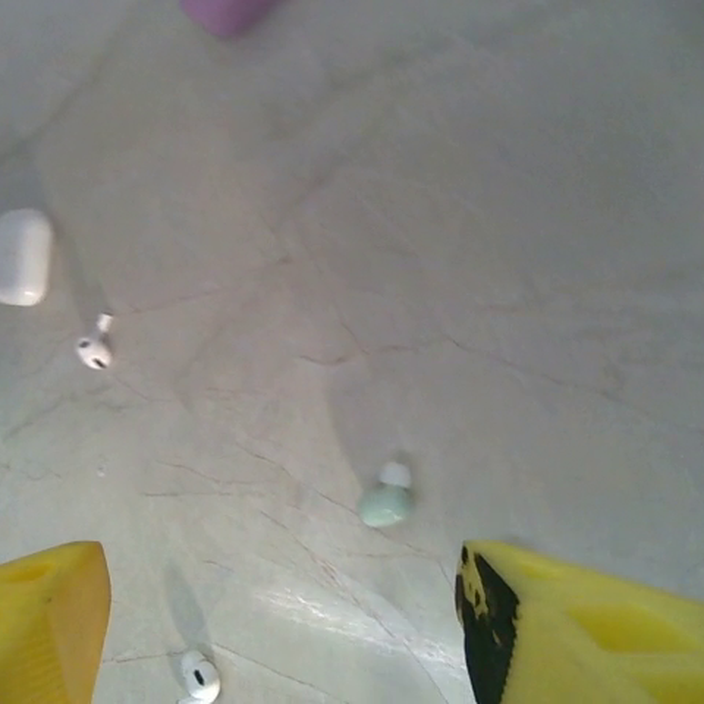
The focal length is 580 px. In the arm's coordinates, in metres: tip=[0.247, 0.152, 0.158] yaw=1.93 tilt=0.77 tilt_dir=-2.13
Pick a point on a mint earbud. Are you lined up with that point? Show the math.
Mint earbud: at (387, 499)
Spot straight below the gripper: (477, 486)
Gap right in the image ≈ -0.031 m
Gap up in the image ≈ -0.005 m
Image right, in the arm's axes = (cos(yaw), sin(yaw)) = (cos(1.93), sin(1.93)) = (-0.352, 0.936)
Image up, in the arm's axes = (-sin(yaw), cos(yaw)) = (-0.936, -0.352)
Move = gap right × image right + gap up × image up = -0.031 × (-0.352, 0.936) + (-0.005) × (-0.936, -0.352) = (0.016, -0.027) m
Goal = tip + move = (0.247, 0.152) + (0.016, -0.027) = (0.263, 0.125) m
Distance to move = √(0.016² + (-0.027)²) = 0.031 m
Lined up (within 0.02 m)? 0.031 ≥ 0.02, so no
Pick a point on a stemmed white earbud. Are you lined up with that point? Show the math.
Stemmed white earbud: at (94, 349)
Spot straight below the gripper: (477, 486)
Gap right in the image ≈ -0.194 m
Gap up in the image ≈ 0.067 m
Image right, in the arm's axes = (cos(yaw), sin(yaw)) = (cos(1.93), sin(1.93)) = (-0.352, 0.936)
Image up, in the arm's axes = (-sin(yaw), cos(yaw)) = (-0.936, -0.352)
Move = gap right × image right + gap up × image up = -0.194 × (-0.352, 0.936) + 0.067 × (-0.936, -0.352) = (0.006, -0.205) m
Goal = tip + move = (0.247, 0.152) + (0.006, -0.205) = (0.253, -0.053) m
Distance to move = √(0.006² + (-0.205)²) = 0.205 m
Lined up (within 0.02 m)? 0.205 ≥ 0.02, so no
